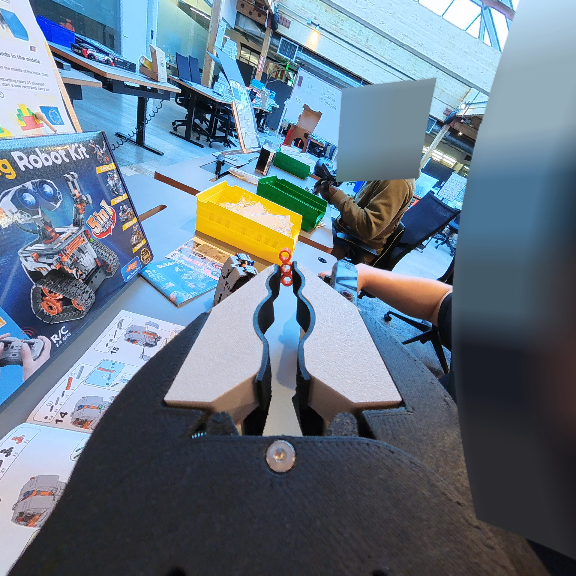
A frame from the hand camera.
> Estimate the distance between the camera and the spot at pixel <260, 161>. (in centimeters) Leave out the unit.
145.3
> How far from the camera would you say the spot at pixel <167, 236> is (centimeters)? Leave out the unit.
61.7
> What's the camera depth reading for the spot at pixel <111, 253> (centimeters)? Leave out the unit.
38.7
